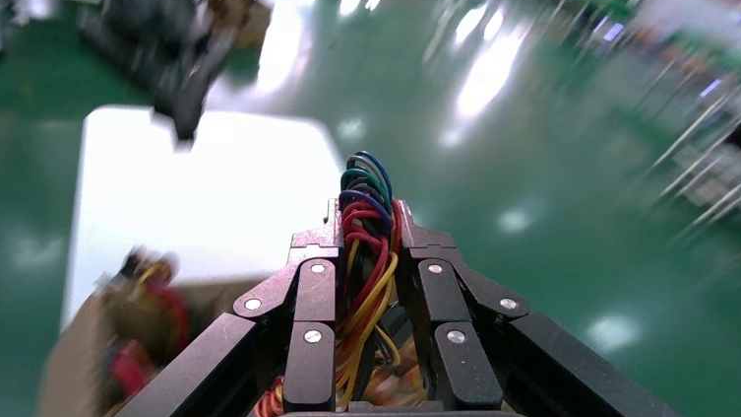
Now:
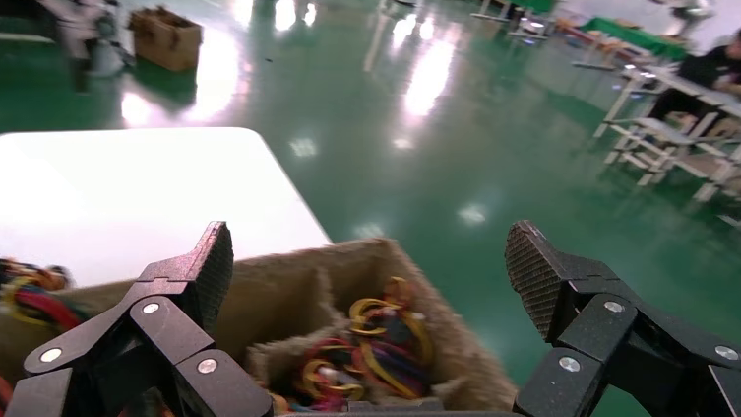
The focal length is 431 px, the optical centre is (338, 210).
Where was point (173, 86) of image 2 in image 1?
[238, 63]
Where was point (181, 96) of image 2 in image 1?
[244, 74]
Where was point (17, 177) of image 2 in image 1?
[109, 152]
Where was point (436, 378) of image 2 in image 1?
hidden
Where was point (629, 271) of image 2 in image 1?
[669, 306]
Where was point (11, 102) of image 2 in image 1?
[90, 63]
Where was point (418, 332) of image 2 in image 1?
hidden
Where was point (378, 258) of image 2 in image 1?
hidden
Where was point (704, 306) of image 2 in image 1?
out of view
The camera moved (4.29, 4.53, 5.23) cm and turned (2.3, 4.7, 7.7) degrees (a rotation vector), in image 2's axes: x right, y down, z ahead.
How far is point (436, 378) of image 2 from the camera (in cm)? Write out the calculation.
In image 1: hidden, so can't triangulate
Depth by eye: about 42.5 cm
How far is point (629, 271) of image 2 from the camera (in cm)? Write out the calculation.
In image 1: (669, 306)
Lens distortion: small
With the camera's turn undone = (669, 306) rotated by (-2.3, -4.7, -7.7) degrees = (628, 277)
Disparity in y = 277 - 271 = 6 px, too small to triangulate
Depth by eye: about 238.2 cm
